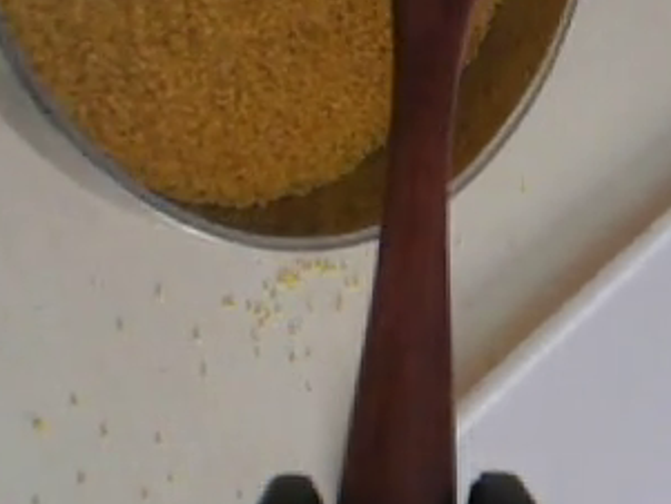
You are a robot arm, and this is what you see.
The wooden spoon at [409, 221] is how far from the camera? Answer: ~10.8 centimetres.
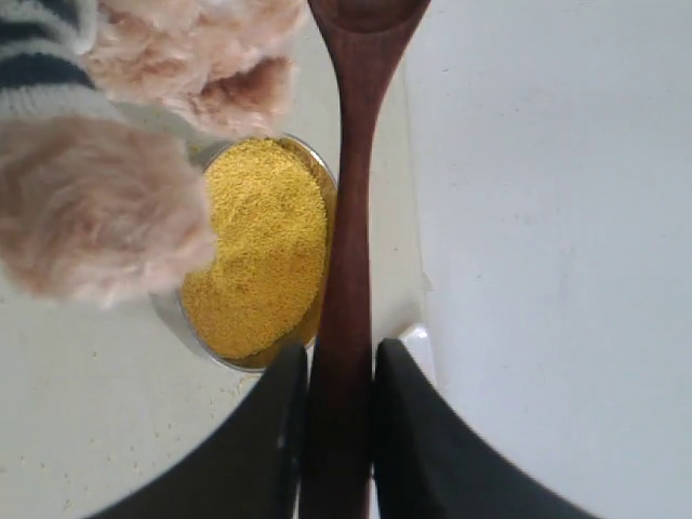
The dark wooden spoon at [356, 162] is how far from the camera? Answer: ~11.0 centimetres.
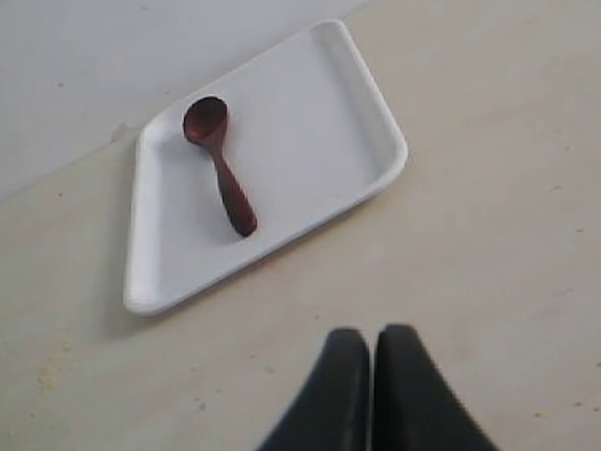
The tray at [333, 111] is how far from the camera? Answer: ~55.7 centimetres.
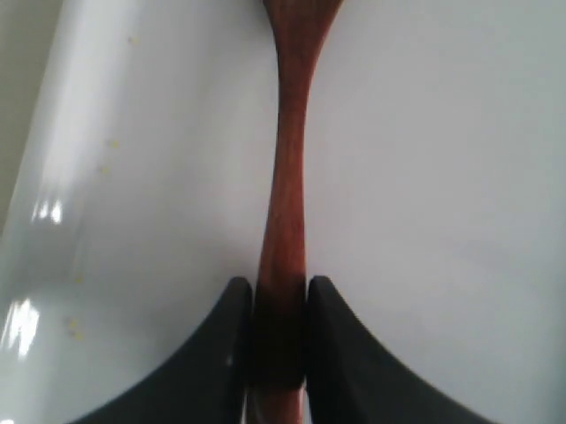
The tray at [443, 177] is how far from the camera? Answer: ~13.8 centimetres.
